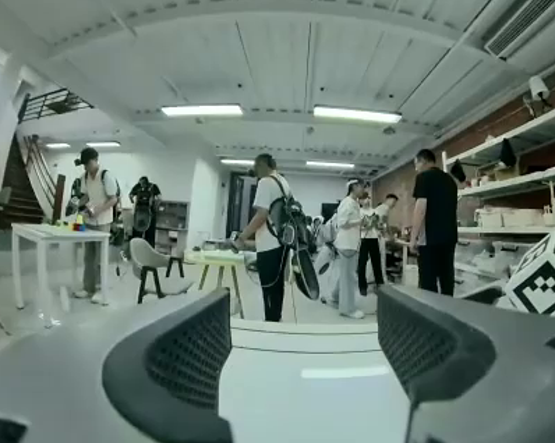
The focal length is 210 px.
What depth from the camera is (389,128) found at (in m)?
2.813

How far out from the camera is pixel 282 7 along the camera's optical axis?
1.224m

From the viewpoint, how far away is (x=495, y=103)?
1623mm

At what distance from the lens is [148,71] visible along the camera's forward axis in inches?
92.59

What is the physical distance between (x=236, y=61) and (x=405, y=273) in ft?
13.266

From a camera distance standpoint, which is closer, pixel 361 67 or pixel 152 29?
pixel 152 29

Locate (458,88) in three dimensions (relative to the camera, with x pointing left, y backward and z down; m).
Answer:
(-2.439, -1.874, -1.761)

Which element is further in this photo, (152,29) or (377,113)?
(377,113)

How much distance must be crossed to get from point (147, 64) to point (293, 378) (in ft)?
11.521

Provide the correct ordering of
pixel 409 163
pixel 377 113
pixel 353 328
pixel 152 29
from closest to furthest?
pixel 353 328
pixel 152 29
pixel 377 113
pixel 409 163

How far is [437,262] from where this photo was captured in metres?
1.559

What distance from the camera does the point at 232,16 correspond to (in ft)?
4.276

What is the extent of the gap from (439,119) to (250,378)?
14.084 ft

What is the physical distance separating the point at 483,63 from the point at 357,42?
1582 millimetres

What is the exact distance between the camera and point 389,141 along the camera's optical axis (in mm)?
3906

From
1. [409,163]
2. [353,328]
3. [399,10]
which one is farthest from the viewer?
[409,163]

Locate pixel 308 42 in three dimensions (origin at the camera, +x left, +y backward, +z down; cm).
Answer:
(-28.1, -174.7, -190.3)

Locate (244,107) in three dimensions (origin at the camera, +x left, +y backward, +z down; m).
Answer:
(0.617, -3.341, -1.947)

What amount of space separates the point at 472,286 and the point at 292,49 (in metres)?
3.315

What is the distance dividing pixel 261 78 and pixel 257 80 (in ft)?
0.220

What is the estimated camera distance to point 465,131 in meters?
2.354

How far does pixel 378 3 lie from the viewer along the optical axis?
1095 millimetres
